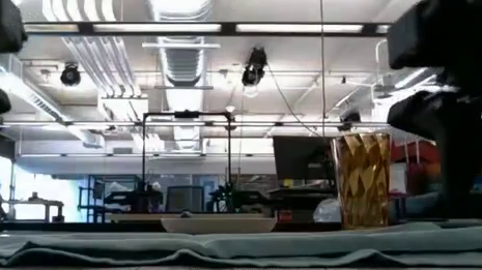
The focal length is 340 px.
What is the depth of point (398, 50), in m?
0.247
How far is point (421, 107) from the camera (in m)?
0.311
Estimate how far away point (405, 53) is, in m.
0.239
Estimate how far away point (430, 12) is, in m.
0.217
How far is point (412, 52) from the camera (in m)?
0.235
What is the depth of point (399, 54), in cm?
24.6
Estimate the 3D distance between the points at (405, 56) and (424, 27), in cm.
2.2
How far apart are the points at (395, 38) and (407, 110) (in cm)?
7.6
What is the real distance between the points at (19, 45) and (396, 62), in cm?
28.8
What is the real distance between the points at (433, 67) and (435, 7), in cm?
6.6
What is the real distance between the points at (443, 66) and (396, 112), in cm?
5.8
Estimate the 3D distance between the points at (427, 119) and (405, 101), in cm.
3.7
